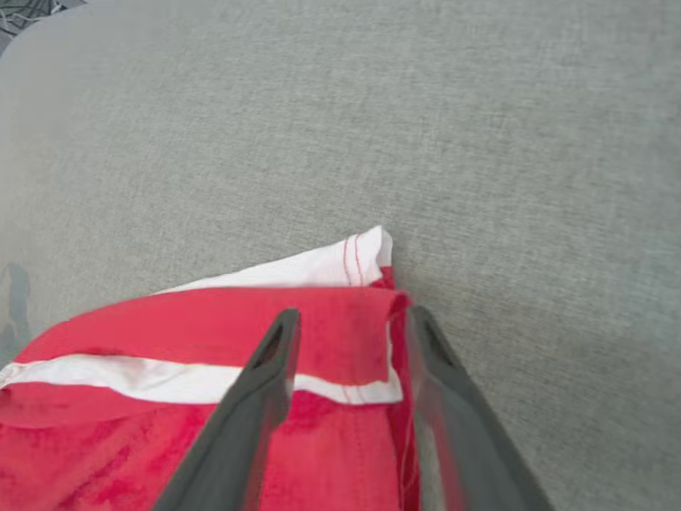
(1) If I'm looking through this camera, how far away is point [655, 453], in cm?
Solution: 9.9
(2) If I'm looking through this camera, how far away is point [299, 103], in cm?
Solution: 18.6
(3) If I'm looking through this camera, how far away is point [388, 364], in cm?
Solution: 12.0
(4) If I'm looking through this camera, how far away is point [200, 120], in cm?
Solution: 21.7
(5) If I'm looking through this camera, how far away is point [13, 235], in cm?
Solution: 32.1
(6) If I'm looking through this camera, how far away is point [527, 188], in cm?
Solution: 13.0
